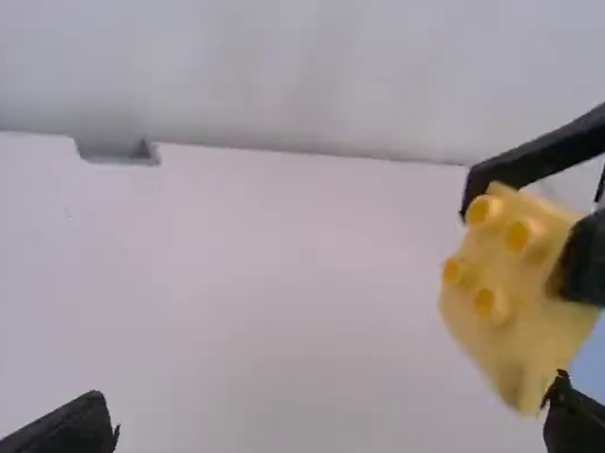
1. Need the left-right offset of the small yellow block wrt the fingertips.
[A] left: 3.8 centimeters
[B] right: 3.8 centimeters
[B] right: 3.8 centimeters
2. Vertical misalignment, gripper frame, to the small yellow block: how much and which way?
up: 1.9 centimeters
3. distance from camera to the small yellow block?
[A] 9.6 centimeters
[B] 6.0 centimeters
[A] 9.6 centimeters
